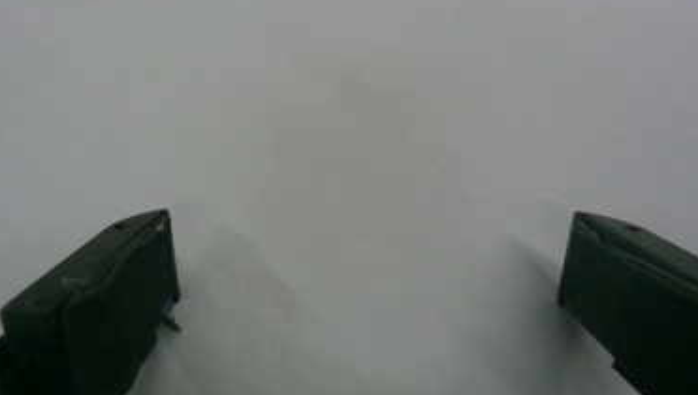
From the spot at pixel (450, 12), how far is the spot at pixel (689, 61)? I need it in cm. About 7.9 centimetres apart.
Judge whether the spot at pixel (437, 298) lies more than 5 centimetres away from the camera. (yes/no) yes
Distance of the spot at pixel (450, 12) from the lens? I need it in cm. The spot at pixel (450, 12) sits about 14.5 centimetres away.
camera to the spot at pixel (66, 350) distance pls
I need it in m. That's 0.051 metres.
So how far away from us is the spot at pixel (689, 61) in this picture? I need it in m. It's 0.139 metres away.
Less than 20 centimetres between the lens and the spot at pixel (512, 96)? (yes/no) yes
